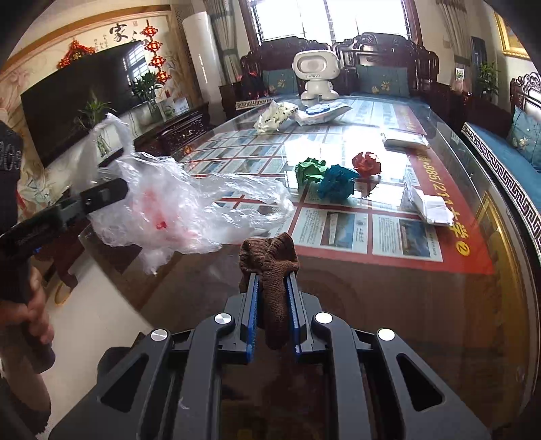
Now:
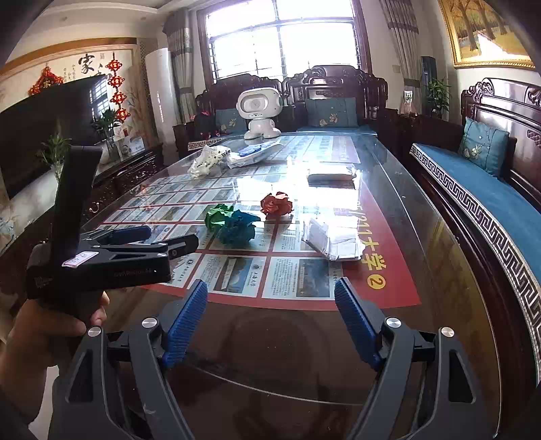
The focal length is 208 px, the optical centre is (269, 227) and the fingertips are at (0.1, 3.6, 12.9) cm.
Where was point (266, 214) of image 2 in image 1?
[359, 172]
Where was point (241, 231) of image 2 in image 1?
[342, 185]
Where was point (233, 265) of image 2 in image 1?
[336, 220]
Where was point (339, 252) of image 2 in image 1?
[434, 216]
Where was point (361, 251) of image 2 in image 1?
[451, 219]
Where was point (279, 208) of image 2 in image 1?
[372, 167]
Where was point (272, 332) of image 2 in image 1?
[388, 289]
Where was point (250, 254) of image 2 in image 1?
[350, 210]
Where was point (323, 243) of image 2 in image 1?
[421, 206]
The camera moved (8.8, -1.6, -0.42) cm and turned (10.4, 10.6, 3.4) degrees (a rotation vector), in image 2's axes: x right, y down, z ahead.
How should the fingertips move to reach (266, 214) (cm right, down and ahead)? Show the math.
In image 1: (359, 172)
Lens distortion: too large to triangulate
Depth ≈ 35.4 cm
Right of the camera = (x - centre x) × depth / focal length = (266 - 269) × 35.4 / 208 = -0.5 cm
Down from the camera = (y - centre y) × depth / focal length = (214 - 227) × 35.4 / 208 = -2.2 cm
From the fingertips = (right, down, depth) - fingertips = (-0.5, -2.2, 35.4) - (0.1, 3.6, 12.9) = (-0.6, -5.8, 22.5) cm
Is that point where the fingertips would close? no
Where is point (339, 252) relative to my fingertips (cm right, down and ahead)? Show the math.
In image 1: (434, 216)
Lens distortion: too large to triangulate
Depth ≈ 25.4 cm
Right of the camera ≈ 9.1 cm
Down from the camera ≈ 3.2 cm
From the fingertips = (right, down, depth) - fingertips = (9.1, 3.2, 25.4) - (0.1, 3.6, 12.9) = (9.0, -0.4, 12.5) cm
Is that point where the fingertips would close? no
